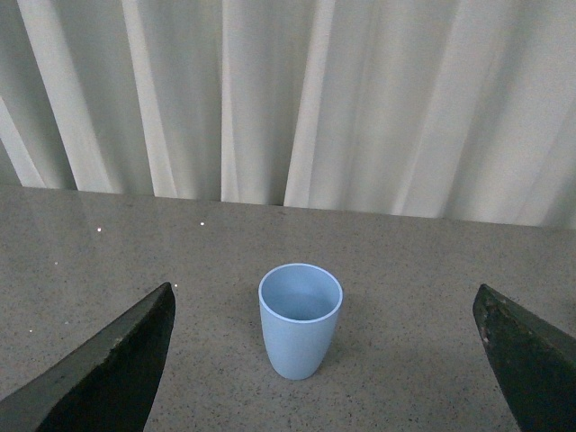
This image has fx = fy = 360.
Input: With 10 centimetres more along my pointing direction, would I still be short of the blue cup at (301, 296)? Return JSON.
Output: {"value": true}
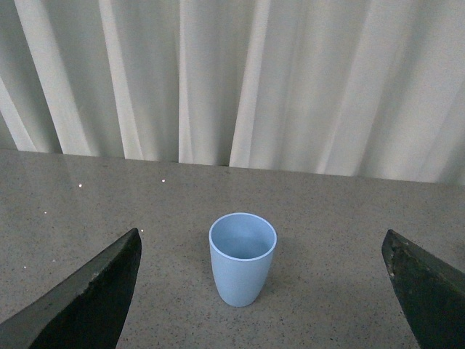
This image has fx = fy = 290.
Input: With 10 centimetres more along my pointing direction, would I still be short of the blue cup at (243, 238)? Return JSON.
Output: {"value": true}
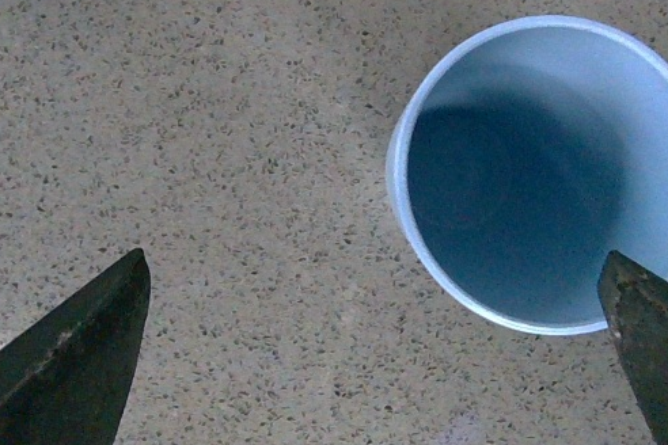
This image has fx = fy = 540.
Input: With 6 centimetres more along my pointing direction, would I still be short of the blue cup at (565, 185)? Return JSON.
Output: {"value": true}
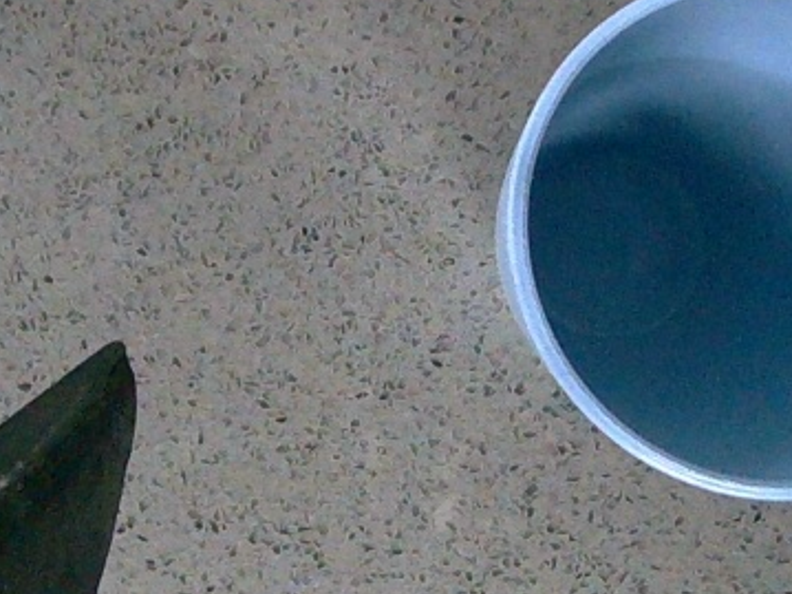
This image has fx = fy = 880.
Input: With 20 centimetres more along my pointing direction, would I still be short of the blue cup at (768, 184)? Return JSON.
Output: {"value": false}
